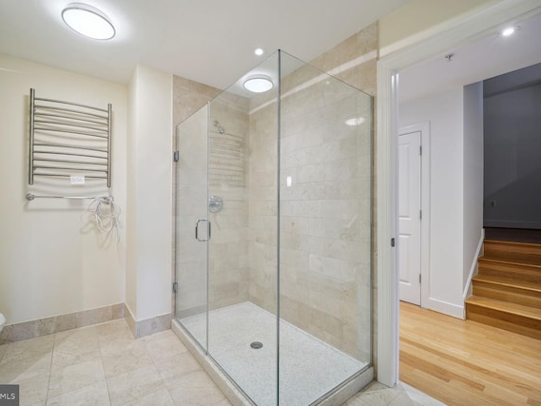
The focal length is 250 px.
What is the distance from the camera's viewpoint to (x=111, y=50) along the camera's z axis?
200cm

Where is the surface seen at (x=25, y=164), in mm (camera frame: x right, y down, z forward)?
(-2112, -327, 2081)

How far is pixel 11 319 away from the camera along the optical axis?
6.65ft

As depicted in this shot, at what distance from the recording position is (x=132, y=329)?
2.25m

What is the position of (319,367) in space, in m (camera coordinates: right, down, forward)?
(0.32, 1.07, 1.68)

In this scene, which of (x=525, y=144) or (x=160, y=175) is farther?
(x=525, y=144)

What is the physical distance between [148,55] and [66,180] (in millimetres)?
1353

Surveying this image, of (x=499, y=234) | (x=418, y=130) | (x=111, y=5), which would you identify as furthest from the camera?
(x=499, y=234)

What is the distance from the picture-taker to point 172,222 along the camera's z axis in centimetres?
243

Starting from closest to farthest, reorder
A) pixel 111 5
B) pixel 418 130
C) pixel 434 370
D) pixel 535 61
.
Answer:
pixel 111 5 < pixel 434 370 < pixel 535 61 < pixel 418 130

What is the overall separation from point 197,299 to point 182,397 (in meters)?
0.84

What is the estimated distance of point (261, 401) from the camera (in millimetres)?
1417

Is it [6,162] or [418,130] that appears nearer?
[6,162]

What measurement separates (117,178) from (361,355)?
2.64 m

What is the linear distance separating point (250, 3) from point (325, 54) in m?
0.78

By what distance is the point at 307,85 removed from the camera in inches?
78.7

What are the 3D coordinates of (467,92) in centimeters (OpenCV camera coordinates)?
(211, -119, 286)

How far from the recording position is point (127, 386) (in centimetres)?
159

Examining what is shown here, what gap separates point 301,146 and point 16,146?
7.87 ft

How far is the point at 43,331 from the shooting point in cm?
215

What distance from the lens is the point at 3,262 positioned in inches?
78.2

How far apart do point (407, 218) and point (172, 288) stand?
9.19 ft
